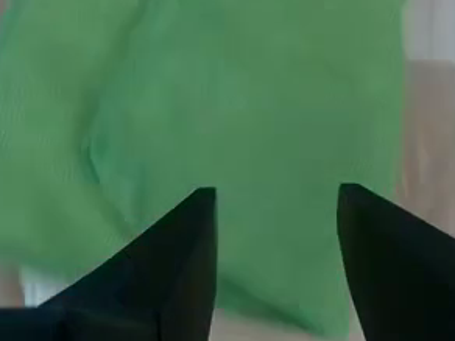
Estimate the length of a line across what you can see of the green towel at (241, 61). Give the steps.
True span ≈ 17.4 cm
Endpoints: (9, 10), (400, 97)
Span in the image = √((400 − 9)² + (97 − 10)²) = 401 px
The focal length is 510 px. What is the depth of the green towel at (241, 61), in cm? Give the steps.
Distance from the camera = focal length × true span ÷ span in the image = 510 × 17.4 ÷ 401 = 22.1 cm
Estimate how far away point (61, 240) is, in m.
0.193
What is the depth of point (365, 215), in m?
0.089
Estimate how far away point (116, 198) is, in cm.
20.0
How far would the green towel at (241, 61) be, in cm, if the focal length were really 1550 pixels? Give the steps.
Distance from the camera = focal length × true span ÷ span in the image = 1550 × 17.4 ÷ 401 = 67.3 cm
